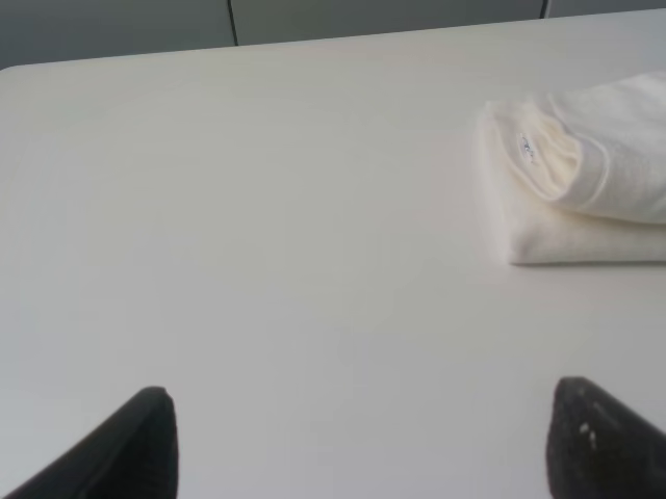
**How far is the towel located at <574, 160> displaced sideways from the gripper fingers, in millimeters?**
Right: 158 mm

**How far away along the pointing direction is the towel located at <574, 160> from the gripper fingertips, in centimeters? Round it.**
32 cm

